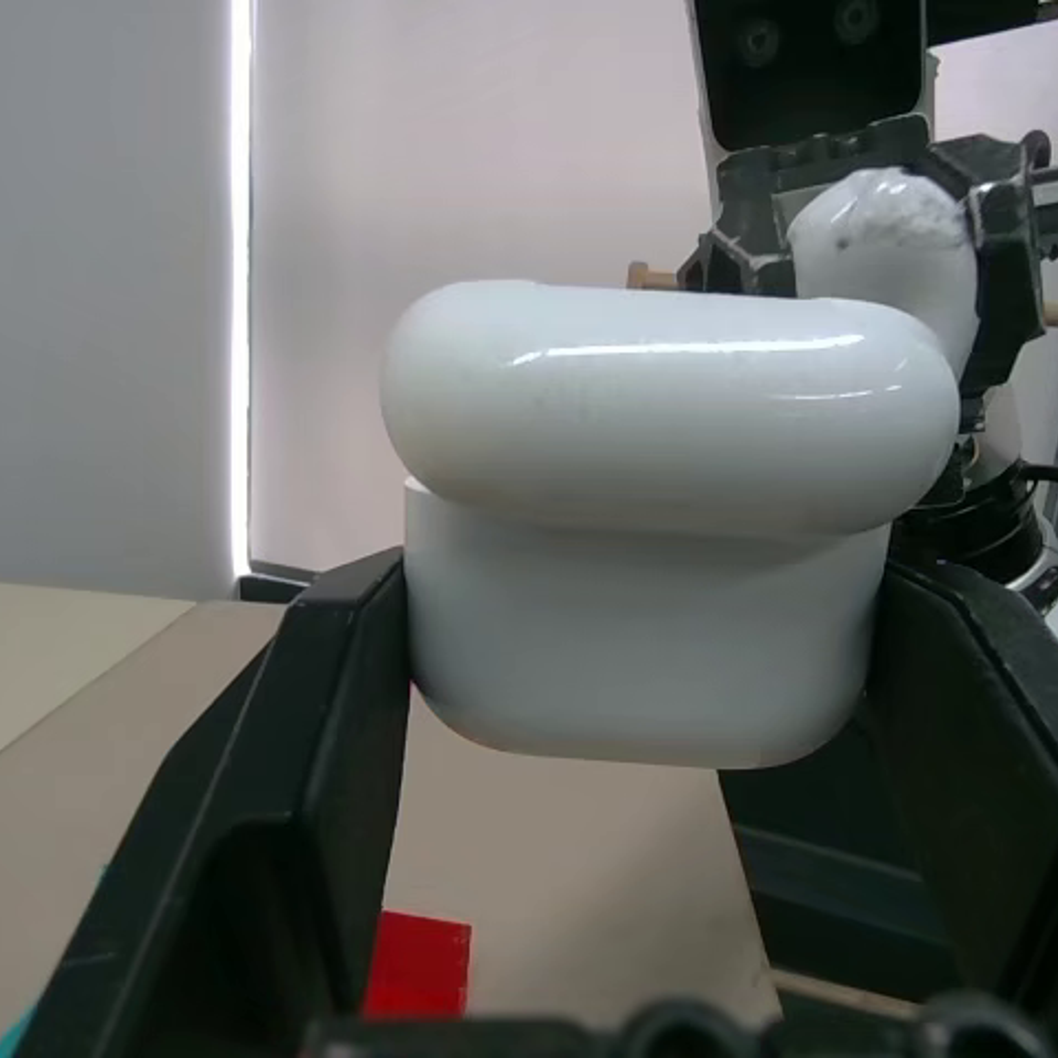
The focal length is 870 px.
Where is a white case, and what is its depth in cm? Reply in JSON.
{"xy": [662, 516], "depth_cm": 7.7}
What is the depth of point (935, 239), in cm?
9.4
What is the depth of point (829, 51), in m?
0.152
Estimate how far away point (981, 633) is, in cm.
7.3
